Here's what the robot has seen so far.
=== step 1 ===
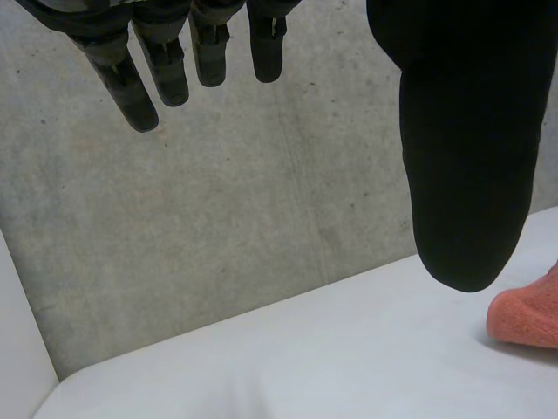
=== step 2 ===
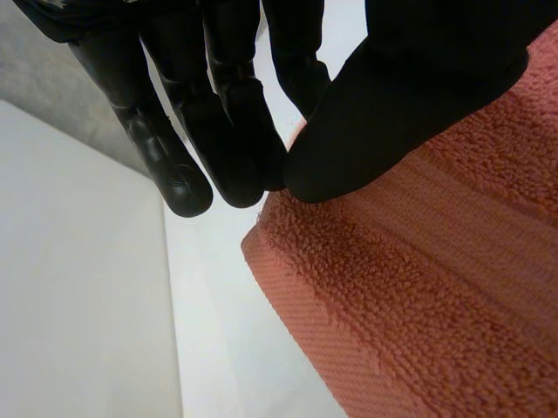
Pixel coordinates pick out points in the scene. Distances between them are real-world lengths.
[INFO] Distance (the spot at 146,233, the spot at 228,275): 8.2 inches
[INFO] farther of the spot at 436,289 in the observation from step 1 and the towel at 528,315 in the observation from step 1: The spot at 436,289 in the observation from step 1
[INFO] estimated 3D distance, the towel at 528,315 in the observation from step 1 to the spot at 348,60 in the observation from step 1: 22.8 inches
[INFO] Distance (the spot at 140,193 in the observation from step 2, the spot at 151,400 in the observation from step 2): 14.3 inches
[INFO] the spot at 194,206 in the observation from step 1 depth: 27.1 inches
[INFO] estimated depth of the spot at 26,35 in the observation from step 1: 23.6 inches
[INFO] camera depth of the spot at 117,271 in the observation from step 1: 26.3 inches
